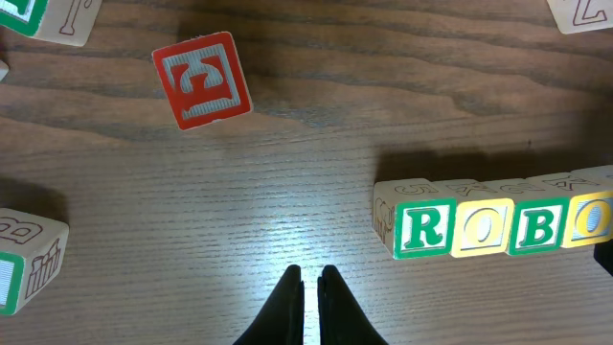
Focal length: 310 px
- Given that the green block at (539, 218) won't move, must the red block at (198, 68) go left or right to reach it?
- Right.
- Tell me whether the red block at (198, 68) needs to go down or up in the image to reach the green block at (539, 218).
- Down.
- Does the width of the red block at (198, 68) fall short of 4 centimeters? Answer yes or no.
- Yes.
